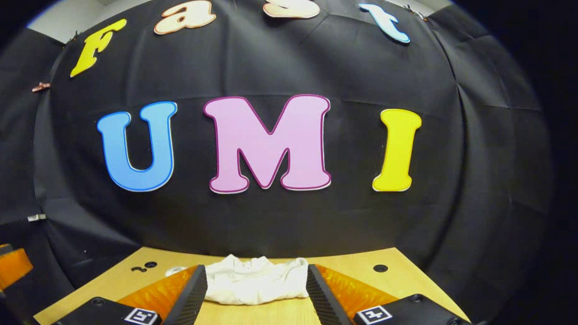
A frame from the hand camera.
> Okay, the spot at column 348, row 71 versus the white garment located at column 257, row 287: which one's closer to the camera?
white garment located at column 257, row 287
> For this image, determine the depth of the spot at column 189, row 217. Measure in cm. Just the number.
59
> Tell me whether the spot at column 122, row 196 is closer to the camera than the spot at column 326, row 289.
No
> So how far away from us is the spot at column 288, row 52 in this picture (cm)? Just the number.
54
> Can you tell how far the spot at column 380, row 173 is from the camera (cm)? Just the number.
62
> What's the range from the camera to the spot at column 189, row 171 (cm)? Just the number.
56
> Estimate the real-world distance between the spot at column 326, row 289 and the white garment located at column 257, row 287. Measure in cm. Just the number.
51
